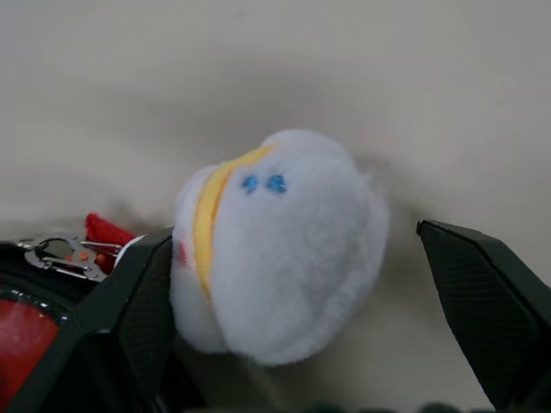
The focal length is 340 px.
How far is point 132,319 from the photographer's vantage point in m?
0.062

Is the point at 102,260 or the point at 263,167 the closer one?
the point at 263,167

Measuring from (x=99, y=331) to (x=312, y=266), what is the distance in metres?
0.042

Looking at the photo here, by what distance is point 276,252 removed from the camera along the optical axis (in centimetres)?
7.3

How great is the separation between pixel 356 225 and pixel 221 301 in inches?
1.35

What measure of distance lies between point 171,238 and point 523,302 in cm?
7.3

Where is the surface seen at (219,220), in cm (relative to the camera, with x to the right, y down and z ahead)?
(-1.2, 0.3, 7.9)

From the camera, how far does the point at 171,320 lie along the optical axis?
78mm

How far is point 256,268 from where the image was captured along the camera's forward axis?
73mm

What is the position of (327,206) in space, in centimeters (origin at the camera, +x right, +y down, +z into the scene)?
(1.2, 0.0, 7.4)

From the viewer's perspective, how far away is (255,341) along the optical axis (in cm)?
7.2

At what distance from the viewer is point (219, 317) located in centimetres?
7.3

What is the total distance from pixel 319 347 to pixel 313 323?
12 mm

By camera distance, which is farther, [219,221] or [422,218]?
[422,218]

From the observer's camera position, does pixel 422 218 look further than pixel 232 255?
Yes

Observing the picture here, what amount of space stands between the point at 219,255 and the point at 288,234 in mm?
17

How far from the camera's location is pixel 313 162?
74mm

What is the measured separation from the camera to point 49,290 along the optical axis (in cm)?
10.0

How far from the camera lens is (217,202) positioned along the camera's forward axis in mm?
80

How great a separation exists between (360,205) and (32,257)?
0.326 ft

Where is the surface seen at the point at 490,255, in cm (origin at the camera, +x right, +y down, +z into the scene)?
(4.6, 1.1, 7.2)
